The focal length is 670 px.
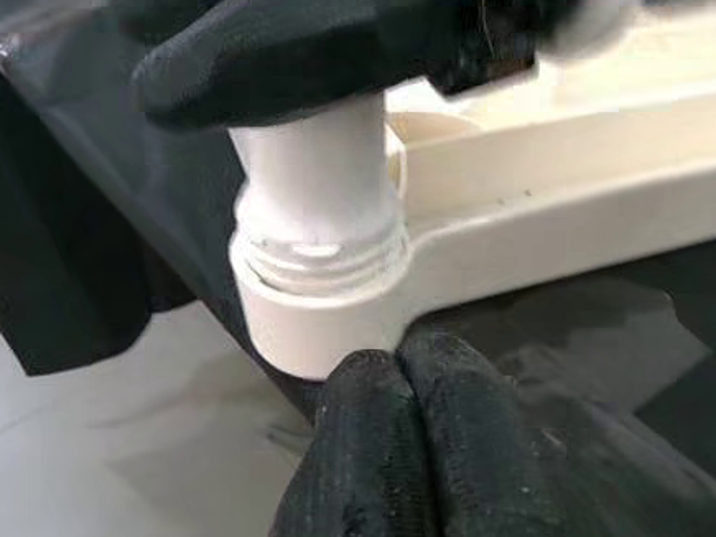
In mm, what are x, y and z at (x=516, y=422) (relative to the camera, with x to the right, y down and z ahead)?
(17, 17, 70)

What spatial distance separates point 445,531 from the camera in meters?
0.059

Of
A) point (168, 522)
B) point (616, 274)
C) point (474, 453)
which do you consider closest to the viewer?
point (474, 453)

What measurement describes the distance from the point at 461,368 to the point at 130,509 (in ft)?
2.768

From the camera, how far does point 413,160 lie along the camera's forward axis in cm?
21.0

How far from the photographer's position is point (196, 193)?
0.937 ft

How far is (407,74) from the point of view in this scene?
13.9 centimetres

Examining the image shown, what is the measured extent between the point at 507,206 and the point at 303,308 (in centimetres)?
7.3

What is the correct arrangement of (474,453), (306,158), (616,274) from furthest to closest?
1. (616,274)
2. (306,158)
3. (474,453)

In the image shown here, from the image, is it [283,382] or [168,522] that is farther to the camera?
[168,522]

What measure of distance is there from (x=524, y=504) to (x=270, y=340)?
0.153 m

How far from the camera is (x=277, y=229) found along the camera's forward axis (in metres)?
0.187

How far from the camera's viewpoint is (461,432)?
6.7 centimetres

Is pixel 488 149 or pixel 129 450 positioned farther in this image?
pixel 129 450

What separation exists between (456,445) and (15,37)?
438 millimetres

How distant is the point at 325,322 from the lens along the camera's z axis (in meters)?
0.194

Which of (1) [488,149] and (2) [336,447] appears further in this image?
(1) [488,149]

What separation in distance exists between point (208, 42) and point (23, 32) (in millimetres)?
359

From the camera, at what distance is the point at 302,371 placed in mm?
207

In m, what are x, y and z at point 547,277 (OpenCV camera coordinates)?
(0.066, 0.004, 0.230)

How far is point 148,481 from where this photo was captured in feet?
2.748

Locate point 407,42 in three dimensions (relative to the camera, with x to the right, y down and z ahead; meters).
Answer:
(0.010, -0.045, 0.133)

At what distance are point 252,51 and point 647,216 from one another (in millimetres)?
164
